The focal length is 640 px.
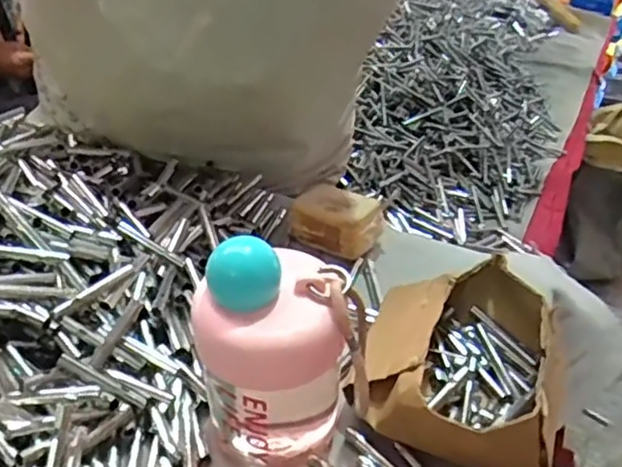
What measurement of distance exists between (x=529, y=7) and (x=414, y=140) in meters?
1.387

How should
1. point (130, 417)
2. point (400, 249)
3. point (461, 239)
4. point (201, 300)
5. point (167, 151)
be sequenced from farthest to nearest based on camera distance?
point (461, 239), point (167, 151), point (400, 249), point (130, 417), point (201, 300)

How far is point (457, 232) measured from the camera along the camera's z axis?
97.2 cm

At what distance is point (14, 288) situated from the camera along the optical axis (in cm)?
47.3

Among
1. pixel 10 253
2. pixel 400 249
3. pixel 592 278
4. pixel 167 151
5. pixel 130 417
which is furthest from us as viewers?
pixel 592 278

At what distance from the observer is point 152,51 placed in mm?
573

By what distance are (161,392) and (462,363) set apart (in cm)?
22.6

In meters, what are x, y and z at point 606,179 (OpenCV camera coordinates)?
(0.718, -0.132, 1.534)

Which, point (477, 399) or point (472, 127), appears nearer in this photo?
point (477, 399)

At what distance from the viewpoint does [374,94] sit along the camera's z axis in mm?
1066

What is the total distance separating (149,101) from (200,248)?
0.481 feet

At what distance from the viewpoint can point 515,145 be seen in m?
1.235

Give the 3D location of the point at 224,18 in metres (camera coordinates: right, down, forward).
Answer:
(-0.073, -0.181, 0.540)

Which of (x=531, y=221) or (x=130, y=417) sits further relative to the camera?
(x=531, y=221)

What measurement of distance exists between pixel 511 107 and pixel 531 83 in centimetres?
22.5

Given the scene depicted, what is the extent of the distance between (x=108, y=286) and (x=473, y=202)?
72.3 centimetres

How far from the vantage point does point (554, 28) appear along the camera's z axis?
211.0 cm

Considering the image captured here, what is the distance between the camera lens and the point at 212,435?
1.454 ft

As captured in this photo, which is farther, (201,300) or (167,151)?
(167,151)

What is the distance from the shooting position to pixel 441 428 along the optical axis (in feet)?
1.272

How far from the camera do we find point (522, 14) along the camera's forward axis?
2107mm

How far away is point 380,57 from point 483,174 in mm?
280

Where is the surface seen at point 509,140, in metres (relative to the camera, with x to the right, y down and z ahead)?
(0.384, -0.181, 1.226)
